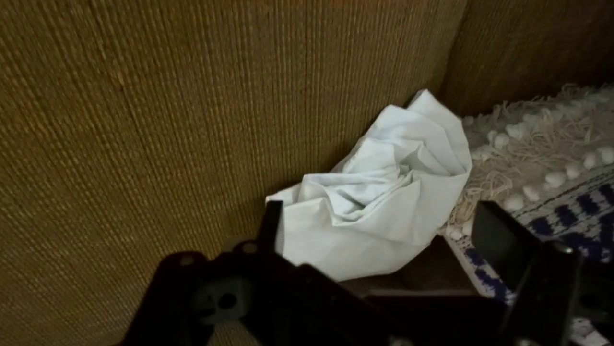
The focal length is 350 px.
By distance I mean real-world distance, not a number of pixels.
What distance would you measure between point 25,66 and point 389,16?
214mm

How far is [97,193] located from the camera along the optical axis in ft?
0.799

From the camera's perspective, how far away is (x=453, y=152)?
0.313 meters

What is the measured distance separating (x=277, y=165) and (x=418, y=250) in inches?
8.04

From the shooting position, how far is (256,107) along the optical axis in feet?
0.806

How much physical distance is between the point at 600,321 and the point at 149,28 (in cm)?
23.4

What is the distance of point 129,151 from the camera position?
232mm

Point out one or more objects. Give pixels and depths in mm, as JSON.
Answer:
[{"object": "fringed white-and-blue textile", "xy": [566, 192], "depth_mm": 307}, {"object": "white towel", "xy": [378, 231], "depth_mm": 336}]

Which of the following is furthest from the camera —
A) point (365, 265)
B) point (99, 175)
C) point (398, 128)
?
point (365, 265)

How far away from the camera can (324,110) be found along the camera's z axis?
268 millimetres

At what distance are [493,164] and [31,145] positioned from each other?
352 mm

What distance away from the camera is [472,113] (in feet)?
1.209

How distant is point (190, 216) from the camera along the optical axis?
287mm

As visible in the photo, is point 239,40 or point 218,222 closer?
point 239,40

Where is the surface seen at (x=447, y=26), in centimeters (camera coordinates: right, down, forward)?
(10.7, -11.5, 27.4)

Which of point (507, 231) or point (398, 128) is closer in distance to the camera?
point (507, 231)

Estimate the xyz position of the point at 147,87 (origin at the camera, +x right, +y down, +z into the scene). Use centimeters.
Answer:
(-9.7, -5.2, 21.0)

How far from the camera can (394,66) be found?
0.269 metres
